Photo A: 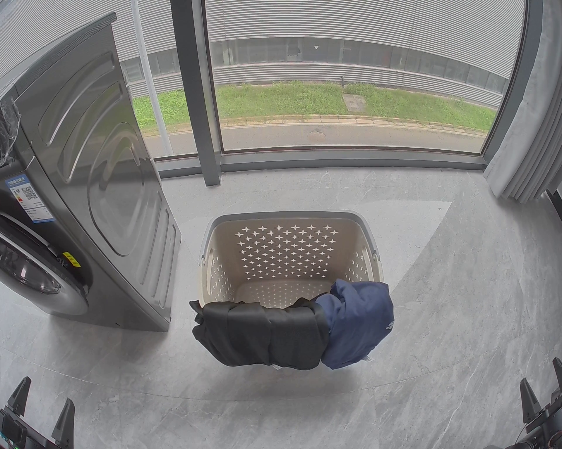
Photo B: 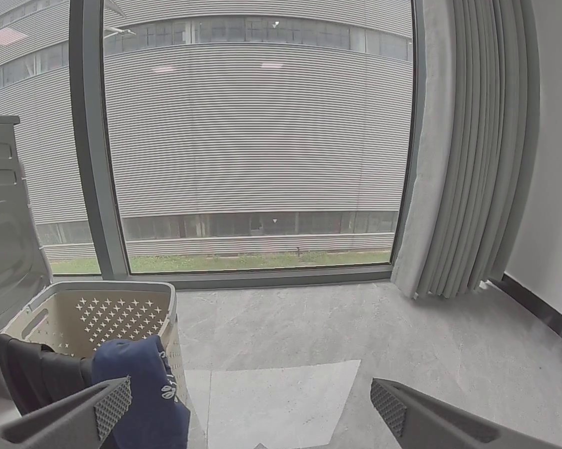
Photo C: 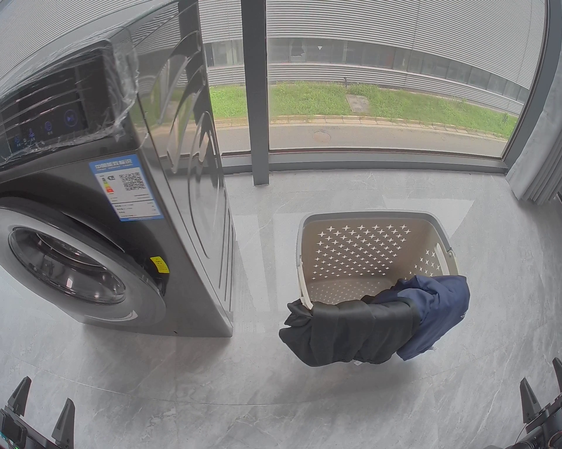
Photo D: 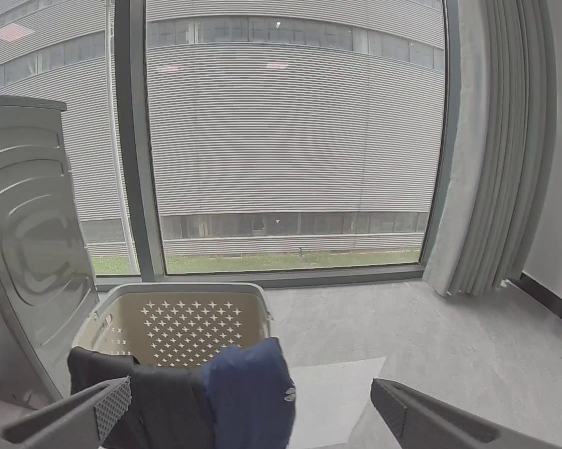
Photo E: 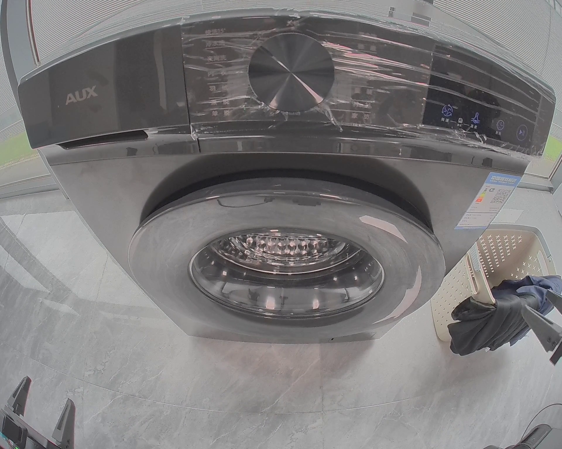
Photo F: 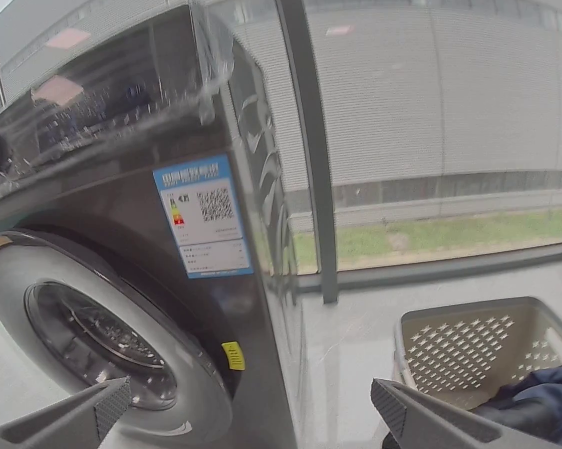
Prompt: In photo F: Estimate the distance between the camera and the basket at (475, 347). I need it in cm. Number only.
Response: 50.5

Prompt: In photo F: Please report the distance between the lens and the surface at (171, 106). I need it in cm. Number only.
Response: 16.9

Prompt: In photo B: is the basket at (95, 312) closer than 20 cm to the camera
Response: No

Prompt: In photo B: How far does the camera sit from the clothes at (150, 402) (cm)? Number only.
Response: 33.6

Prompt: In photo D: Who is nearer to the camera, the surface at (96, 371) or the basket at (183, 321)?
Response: surface at (96, 371)

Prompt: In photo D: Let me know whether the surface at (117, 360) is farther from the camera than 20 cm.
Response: Yes

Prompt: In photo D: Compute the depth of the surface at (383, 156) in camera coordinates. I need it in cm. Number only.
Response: 123.0

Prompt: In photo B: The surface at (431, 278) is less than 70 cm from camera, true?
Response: No

